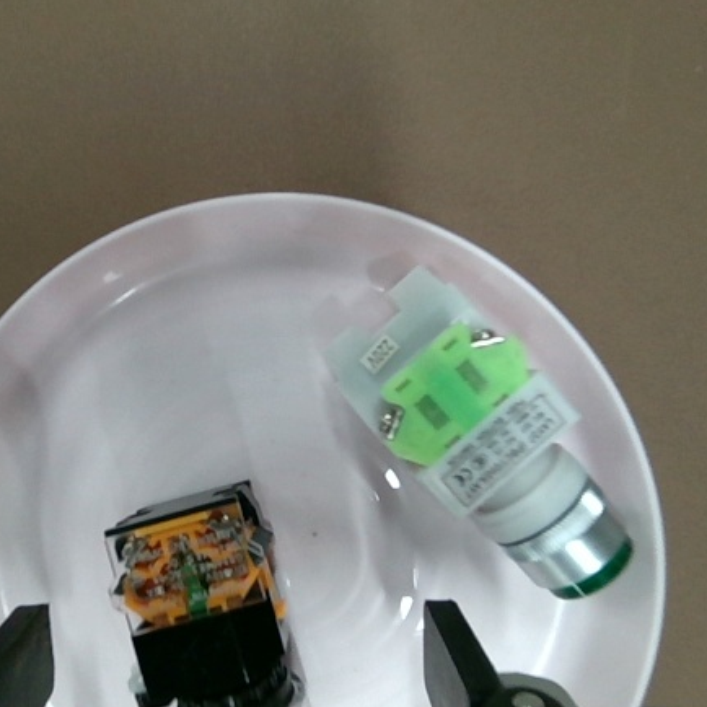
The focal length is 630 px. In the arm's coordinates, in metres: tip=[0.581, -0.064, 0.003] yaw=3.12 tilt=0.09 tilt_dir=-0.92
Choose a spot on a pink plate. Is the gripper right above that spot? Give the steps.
Pink plate: pixel (49, 351)
Where the gripper would land: (237, 613)
Gap right in the image ≈ -0.047 m
Gap up in the image ≈ 0.068 m
Image right, in the arm's axes = (cos(yaw), sin(yaw)) = (cos(3.12), sin(3.12)) = (-1.000, 0.022)
Image up, in the arm's axes = (-sin(yaw), cos(yaw)) = (-0.022, -1.000)
Move = gap right × image right + gap up × image up = -0.047 × (-1.000, 0.022) + 0.068 × (-0.022, -1.000) = (0.046, -0.069) m
Target = tip + move = (0.581, -0.064) + (0.046, -0.069) = (0.627, -0.133) m
Length of the move = √(0.046² + (-0.069)²) = 0.083 m
Lined up (within 0.02 m)? 0.083 ≥ 0.02, so no
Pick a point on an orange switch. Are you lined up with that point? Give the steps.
Orange switch: pixel (197, 598)
Where the gripper would land: (237, 613)
Gap right in the image ≈ -0.006 m
Gap up in the image ≈ 0.011 m
Image right, in the arm's axes = (cos(yaw), sin(yaw)) = (cos(3.12), sin(3.12)) = (-1.000, 0.022)
Image up, in the arm's axes = (-sin(yaw), cos(yaw)) = (-0.022, -1.000)
Move = gap right × image right + gap up × image up = -0.006 × (-1.000, 0.022) + 0.011 × (-0.022, -1.000) = (0.006, -0.011) m
Target = tip + move = (0.581, -0.064) + (0.006, -0.011) = (0.587, -0.075) m
Length of the move = √(0.006² + (-0.011)²) = 0.013 m
Lined up (within 0.02 m)? 0.013 < 0.02, so yes
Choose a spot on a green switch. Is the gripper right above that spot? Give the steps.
Green switch: pixel (479, 435)
Where the gripper would land: (237, 613)
Gap right in the image ≈ 0.057 m
Gap up in the image ≈ 0.048 m
Image right, in the arm's axes = (cos(yaw), sin(yaw)) = (cos(3.12), sin(3.12)) = (-1.000, 0.022)
Image up, in the arm's axes = (-sin(yaw), cos(yaw)) = (-0.022, -1.000)
Move = gap right × image right + gap up × image up = 0.057 × (-1.000, 0.022) + 0.048 × (-0.022, -1.000) = (-0.058, -0.047) m
Target = tip + move = (0.581, -0.064) + (-0.058, -0.047) = (0.523, -0.111) m
Length of the move = √((-0.058)² + (-0.047)²) = 0.075 m
Lined up (within 0.02 m)? 0.075 ≥ 0.02, so no
